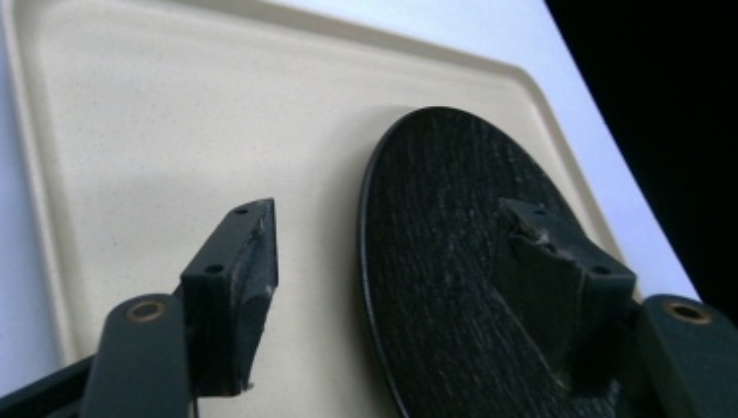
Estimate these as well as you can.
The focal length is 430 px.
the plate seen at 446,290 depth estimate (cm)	20
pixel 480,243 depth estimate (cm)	23
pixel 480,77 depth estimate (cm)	34
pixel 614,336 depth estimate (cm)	7
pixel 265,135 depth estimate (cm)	18
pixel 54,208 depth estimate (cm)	12
